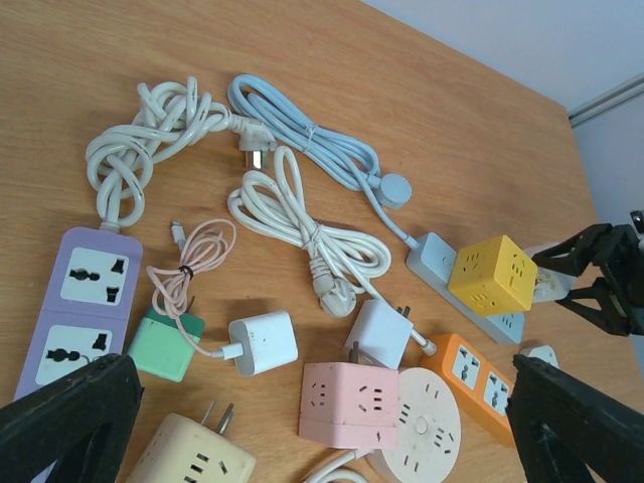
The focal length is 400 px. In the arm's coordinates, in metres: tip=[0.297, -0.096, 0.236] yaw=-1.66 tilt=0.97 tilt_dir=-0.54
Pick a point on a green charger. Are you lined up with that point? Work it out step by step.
Green charger: at (159, 351)
Going straight down, the gripper lands at: (149, 387)
Gap right in the picture: about -0.001 m
Gap up in the picture: about 0.022 m
Picture right, in the arm's axes = (cos(yaw), sin(yaw)) = (cos(-1.66), sin(-1.66)) = (-0.089, -0.996)
Picture up, in the arm's axes = (-sin(yaw), cos(yaw)) = (0.996, -0.089)
Move = gap right * picture right + gap up * picture up = -0.001 * (-0.089, -0.996) + 0.022 * (0.996, -0.089) = (0.022, -0.001) m
Target = tip + move = (0.297, -0.096) + (0.022, -0.001) = (0.319, -0.097) m
Length of the move = sqrt(0.022^2 + (-0.001)^2) = 0.022 m
Lined up (within 0.02 m)? 0.022 >= 0.02, so no
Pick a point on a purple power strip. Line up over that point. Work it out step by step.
Purple power strip: at (84, 317)
Going straight down, the gripper lands at: (149, 387)
Gap right in the picture: about -0.050 m
Gap up in the picture: about 0.039 m
Picture right, in the arm's axes = (cos(yaw), sin(yaw)) = (cos(-1.66), sin(-1.66)) = (-0.089, -0.996)
Picture up, in the arm's axes = (-sin(yaw), cos(yaw)) = (0.996, -0.089)
Move = gap right * picture right + gap up * picture up = -0.050 * (-0.089, -0.996) + 0.039 * (0.996, -0.089) = (0.043, 0.046) m
Target = tip + move = (0.297, -0.096) + (0.043, 0.046) = (0.340, -0.050) m
Length of the move = sqrt(0.043^2 + 0.046^2) = 0.063 m
Lined up to begin with (within 0.02 m)? 0.063 >= 0.02, so no
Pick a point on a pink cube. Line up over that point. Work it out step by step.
Pink cube: at (349, 399)
Going straight down, the gripper lands at: (149, 387)
Gap right in the picture: about 0.129 m
Gap up in the picture: about -0.007 m
Picture right, in the arm's axes = (cos(yaw), sin(yaw)) = (cos(-1.66), sin(-1.66)) = (-0.089, -0.996)
Picture up, in the arm's axes = (-sin(yaw), cos(yaw)) = (0.996, -0.089)
Move = gap right * picture right + gap up * picture up = 0.129 * (-0.089, -0.996) + (-0.007) * (0.996, -0.089) = (-0.018, -0.128) m
Target = tip + move = (0.297, -0.096) + (-0.018, -0.128) = (0.279, -0.224) m
Length of the move = sqrt((-0.018)^2 + (-0.128)^2) = 0.129 m
Lined up to begin with (within 0.02 m)? 0.129 >= 0.02, so no
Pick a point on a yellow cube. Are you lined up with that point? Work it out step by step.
Yellow cube: at (493, 279)
Going straight down, the gripper lands at: (149, 387)
Gap right in the picture: about 0.279 m
Gap up in the picture: about 0.102 m
Picture right, in the arm's axes = (cos(yaw), sin(yaw)) = (cos(-1.66), sin(-1.66)) = (-0.089, -0.996)
Picture up, in the arm's axes = (-sin(yaw), cos(yaw)) = (0.996, -0.089)
Move = gap right * picture right + gap up * picture up = 0.279 * (-0.089, -0.996) + 0.102 * (0.996, -0.089) = (0.077, -0.287) m
Target = tip + move = (0.297, -0.096) + (0.077, -0.287) = (0.374, -0.383) m
Length of the move = sqrt(0.077^2 + (-0.287)^2) = 0.297 m
Lined up (within 0.02 m)? 0.297 >= 0.02, so no
